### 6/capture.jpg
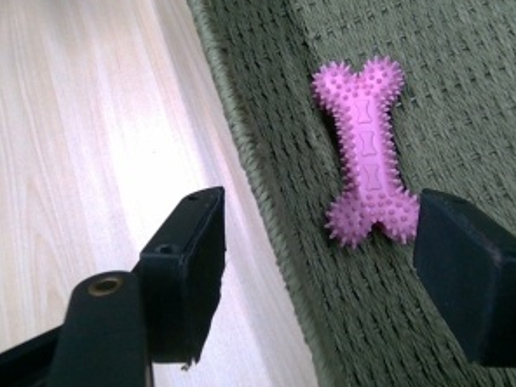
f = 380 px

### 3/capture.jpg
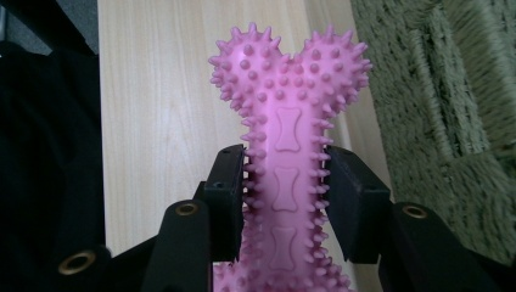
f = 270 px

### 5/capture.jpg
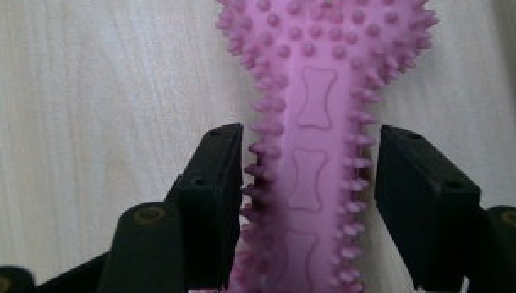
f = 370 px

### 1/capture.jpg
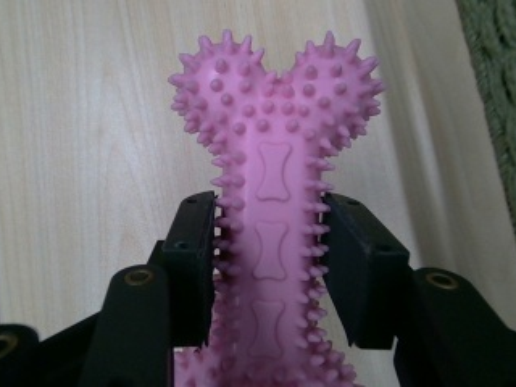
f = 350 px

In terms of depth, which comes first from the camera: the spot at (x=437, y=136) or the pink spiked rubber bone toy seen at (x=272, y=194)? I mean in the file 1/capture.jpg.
the pink spiked rubber bone toy seen at (x=272, y=194)
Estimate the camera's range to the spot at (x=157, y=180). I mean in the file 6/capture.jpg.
0.280 m
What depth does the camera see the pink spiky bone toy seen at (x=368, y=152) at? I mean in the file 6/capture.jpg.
0.218 m
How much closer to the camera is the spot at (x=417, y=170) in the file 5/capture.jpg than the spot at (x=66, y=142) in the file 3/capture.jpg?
0.228 m
